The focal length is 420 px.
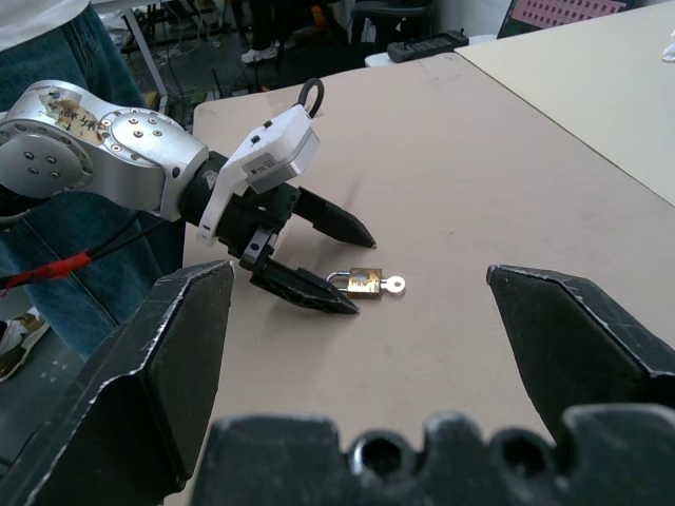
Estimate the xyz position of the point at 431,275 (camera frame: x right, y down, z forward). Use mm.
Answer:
(73, 17, 304)

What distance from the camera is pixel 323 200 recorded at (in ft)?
1.067

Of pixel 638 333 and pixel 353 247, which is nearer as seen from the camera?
pixel 638 333

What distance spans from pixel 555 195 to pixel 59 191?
383 mm

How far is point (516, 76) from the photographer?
21.87 inches

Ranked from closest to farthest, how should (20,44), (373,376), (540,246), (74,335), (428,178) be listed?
(373,376), (540,246), (428,178), (20,44), (74,335)

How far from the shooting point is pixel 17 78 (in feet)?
1.570

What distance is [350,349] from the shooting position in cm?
26.6

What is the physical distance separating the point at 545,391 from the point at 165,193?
0.264m

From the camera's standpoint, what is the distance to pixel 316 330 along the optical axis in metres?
0.281

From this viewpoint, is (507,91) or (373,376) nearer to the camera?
(373,376)

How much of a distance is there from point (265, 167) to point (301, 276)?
8.0 cm

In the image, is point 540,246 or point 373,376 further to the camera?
point 540,246

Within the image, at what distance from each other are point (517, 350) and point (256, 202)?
0.701ft

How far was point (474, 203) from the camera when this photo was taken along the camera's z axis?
35.9 centimetres

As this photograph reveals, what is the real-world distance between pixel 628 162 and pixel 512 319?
0.376 meters

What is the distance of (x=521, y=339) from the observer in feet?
0.294

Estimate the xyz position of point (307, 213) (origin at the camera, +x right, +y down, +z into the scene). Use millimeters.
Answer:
(-20, -30, 329)

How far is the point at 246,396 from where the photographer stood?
0.251 metres

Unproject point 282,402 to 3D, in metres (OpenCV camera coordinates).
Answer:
(-0.030, 0.089, 0.246)

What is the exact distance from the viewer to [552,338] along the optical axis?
0.077m

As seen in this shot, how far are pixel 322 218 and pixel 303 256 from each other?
3.5 cm

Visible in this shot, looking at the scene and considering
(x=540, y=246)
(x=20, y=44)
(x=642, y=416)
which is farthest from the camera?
(x=20, y=44)
